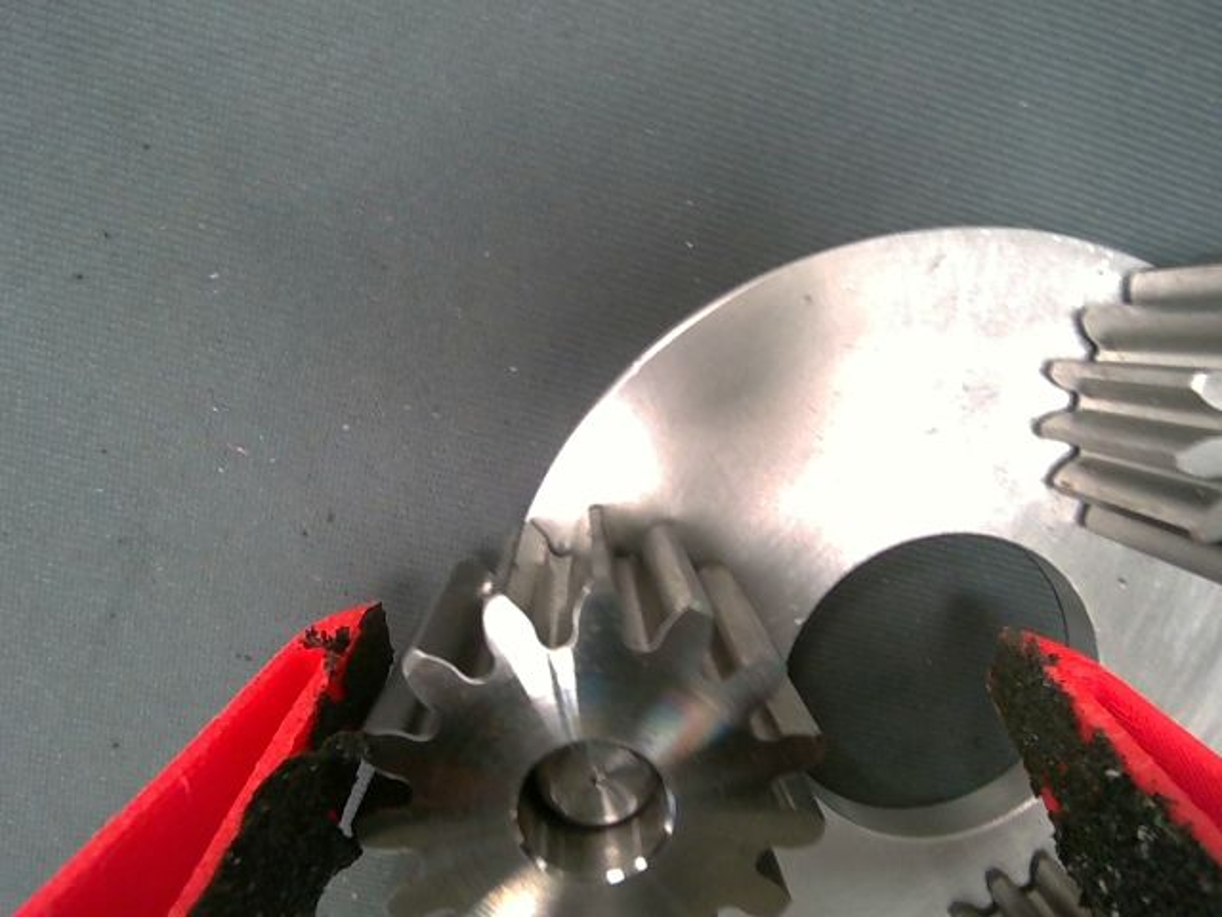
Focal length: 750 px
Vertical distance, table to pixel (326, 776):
4.2 centimeters
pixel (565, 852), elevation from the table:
4.0 centimeters
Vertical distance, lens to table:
11.1 centimeters
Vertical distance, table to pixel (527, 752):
4.1 centimeters
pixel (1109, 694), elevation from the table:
4.1 centimeters
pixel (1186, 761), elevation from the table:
5.2 centimeters
